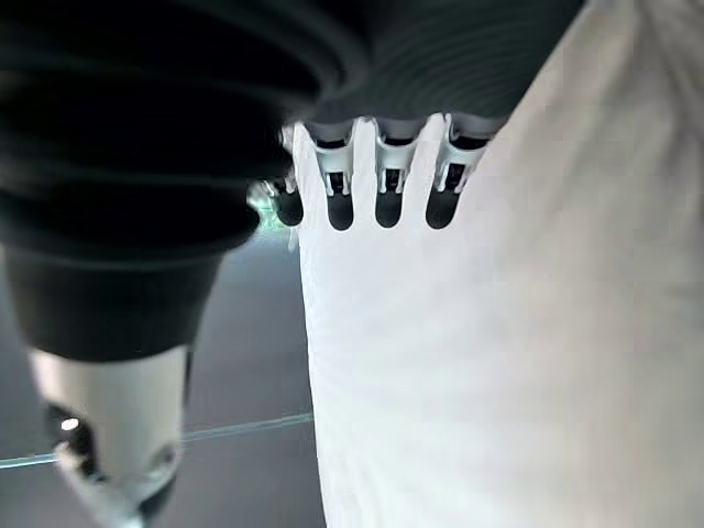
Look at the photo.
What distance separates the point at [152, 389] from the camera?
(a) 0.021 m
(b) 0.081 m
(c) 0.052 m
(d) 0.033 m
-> b
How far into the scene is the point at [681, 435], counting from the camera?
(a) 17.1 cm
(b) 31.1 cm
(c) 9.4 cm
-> a
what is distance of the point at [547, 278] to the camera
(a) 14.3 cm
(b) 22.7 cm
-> b
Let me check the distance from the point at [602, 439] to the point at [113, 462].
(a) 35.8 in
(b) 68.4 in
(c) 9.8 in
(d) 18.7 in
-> c
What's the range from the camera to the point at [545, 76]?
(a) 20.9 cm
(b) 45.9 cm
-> a
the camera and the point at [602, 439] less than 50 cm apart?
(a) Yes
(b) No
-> a
